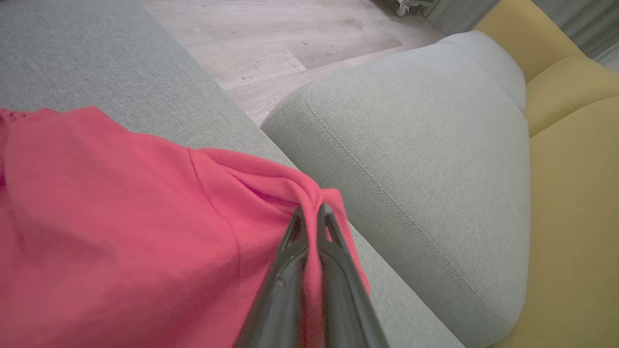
**Question:** Compared with the grey sofa seat @ (410, 145), is the point at (555, 74) closer to the camera?
**Answer:** no

**Question:** Please compare the point at (558, 332) and the point at (438, 332) and say which is nearer to the camera.
**Answer:** point at (438, 332)

**Question:** As seen in the photo, which lies farther from the camera: the point at (540, 249) or the point at (301, 161)?
**Answer:** point at (540, 249)

**Question:** how far away is the point at (380, 126) from the camera in this shot
(in cm) A rough figure will do. Leave out the unit.
**Answer:** 40

**Question:** Camera-to-point at (437, 33) range, in cm? A rough figure will do. Leave out the unit.
**Answer:** 244

**Question:** Straight-line distance, the point at (540, 249) to the grey sofa seat @ (410, 145), in cm? A rough figure will do. Leave out the unit.
**Answer:** 41

